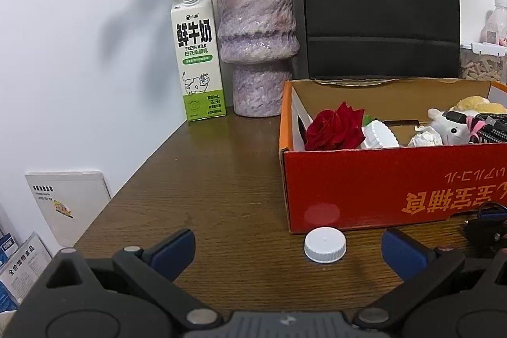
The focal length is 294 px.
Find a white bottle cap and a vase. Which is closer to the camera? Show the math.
White bottle cap: pixel (325, 245), depth ≈ 19.5 cm
Vase: pixel (257, 45), depth ≈ 41.2 cm
Depths: 19.5 < 41.2
Closer: white bottle cap
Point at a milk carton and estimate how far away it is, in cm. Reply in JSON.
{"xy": [197, 56], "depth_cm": 45.4}
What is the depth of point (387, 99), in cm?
39.3
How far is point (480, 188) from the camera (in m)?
0.20
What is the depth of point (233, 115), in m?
0.50
